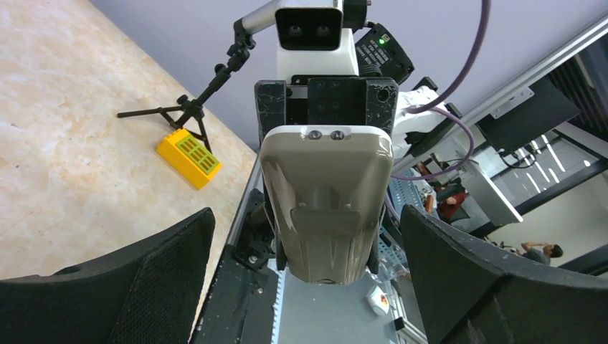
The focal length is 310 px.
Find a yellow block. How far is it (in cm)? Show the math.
Location: (180, 148)
Opposite edges: (166, 136), (211, 178)
Span in pixels = √((211 − 166)² + (178 − 136)²) = 62 px
True span ≈ 9.9 cm
Depth = focal length × true span ÷ span in pixels = 310 × 9.9 ÷ 62 = 49.5 cm
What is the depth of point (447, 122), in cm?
51.3
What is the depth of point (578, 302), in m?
0.052
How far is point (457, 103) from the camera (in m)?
0.804
